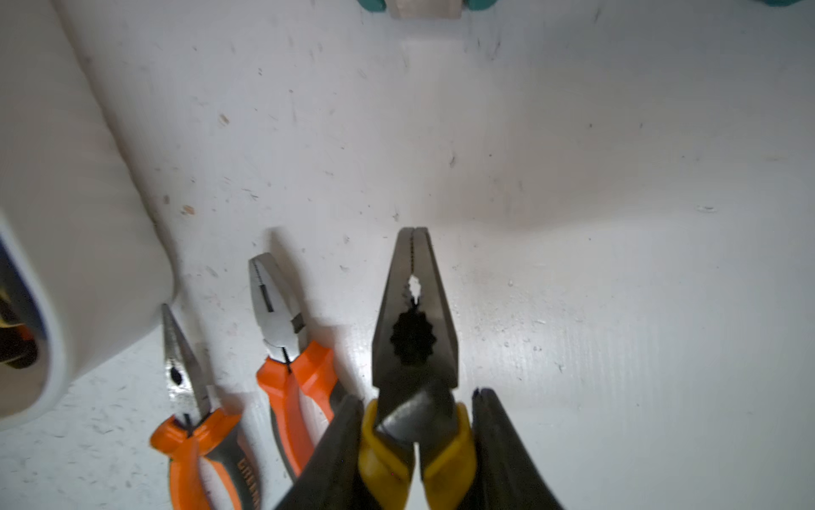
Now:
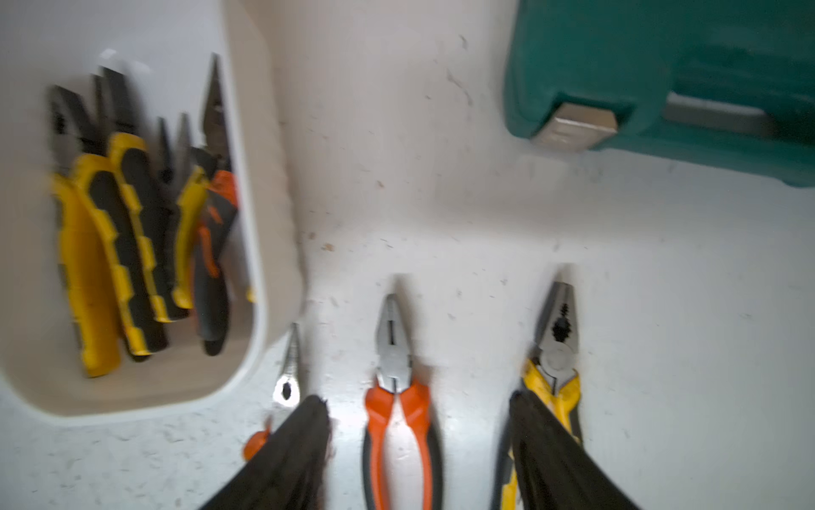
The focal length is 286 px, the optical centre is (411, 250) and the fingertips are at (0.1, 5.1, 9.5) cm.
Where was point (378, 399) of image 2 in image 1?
[271, 373]
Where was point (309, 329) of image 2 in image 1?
[193, 306]
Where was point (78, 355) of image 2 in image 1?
out of view
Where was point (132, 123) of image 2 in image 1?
out of view
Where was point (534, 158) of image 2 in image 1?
[410, 43]
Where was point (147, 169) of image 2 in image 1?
out of view
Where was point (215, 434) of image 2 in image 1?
[139, 421]
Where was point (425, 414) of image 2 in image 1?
[326, 378]
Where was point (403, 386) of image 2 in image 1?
[294, 353]
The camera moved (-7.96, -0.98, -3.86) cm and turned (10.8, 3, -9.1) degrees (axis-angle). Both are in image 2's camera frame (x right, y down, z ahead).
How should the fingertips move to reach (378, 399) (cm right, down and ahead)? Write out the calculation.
Match in image 1: (271, 373)
Lens distortion: small
Corrected for the turn = (271, 373) rotated by (-10.8, -3, 9.1) degrees = (211, 419)
Disparity in x = 211 − 378 = -167 px
Pixels from centre = 211 − 411 = -200 px
Depth = (focal length × move right − pixels from centre × move ahead) / disparity = (286 × (-7.96) − (-200) × (-3.86)) / (-167) = (-2276.56 − 772) / (-167) = -3048.56 / (-167) = 18.3 cm
Right of the camera ≈ -2.1 cm
Down from the camera ≈ 8.9 cm
From the fingertips = (right, down, depth) − fingertips = (-2.1, 8.9, 18.3) − (0.1, 5.1, 9.5) = (-2.2, 3.8, 8.8) cm
Between the fingers? no
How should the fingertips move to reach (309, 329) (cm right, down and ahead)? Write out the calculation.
Match in image 1: (193, 306)
Lens distortion: small
Corrected for the turn = (193, 306) rotated by (-10.8, -3, 9.1) degrees = (146, 328)
Disparity in x = 146 − 309 = -163 px
Pixels from centre = 146 − 411 = -265 px
Depth = (focal length × move right − pixels from centre × move ahead) / disparity = (286 × (-7.96) − (-265) × (-3.86)) / (-163) = (-2276.56 − 1022.9) / (-163) = -3299.46 / (-163) = 20.2 cm
Right of the camera ≈ -7.2 cm
Down from the camera ≈ 5.2 cm
From the fingertips = (right, down, depth) − fingertips = (-7.2, 5.2, 20.2) − (0.1, 5.1, 9.5) = (-7.3, 0.1, 10.7) cm
Between the fingers? no
